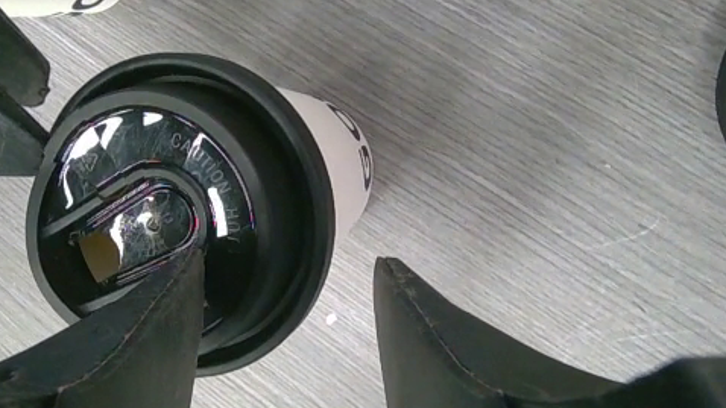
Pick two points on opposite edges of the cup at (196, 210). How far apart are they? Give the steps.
Physical size ≈ 7.9 cm
Opposite edges: (46, 150), (328, 263)
Apparent size = √((328 - 46)² + (263 - 150)²) = 304 px
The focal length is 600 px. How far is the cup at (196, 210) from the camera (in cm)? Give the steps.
Distance = focal length × physical size / apparent size = 600 × 7.9 / 304 = 15.6 cm
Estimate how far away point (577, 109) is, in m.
0.225
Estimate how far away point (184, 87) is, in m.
0.149
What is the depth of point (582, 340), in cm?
23.9
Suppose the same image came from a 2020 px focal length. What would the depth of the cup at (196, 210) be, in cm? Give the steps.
Distance = focal length × physical size / apparent size = 2020 × 7.9 / 304 = 52.5 cm
